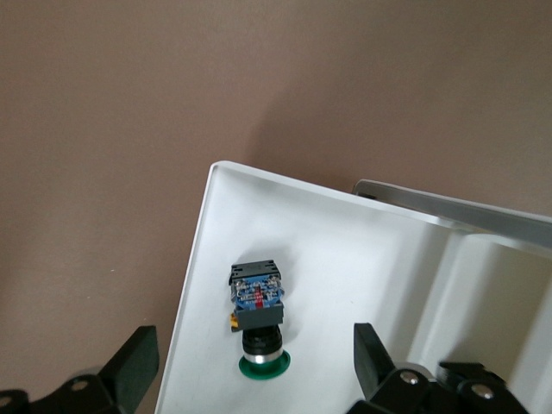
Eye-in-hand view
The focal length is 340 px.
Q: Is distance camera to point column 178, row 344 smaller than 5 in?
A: no
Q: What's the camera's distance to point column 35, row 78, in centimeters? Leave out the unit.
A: 27.2
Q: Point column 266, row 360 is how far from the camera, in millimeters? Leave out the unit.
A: 230
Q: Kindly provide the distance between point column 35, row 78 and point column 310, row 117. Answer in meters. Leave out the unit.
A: 0.235
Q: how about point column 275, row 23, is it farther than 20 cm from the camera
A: yes
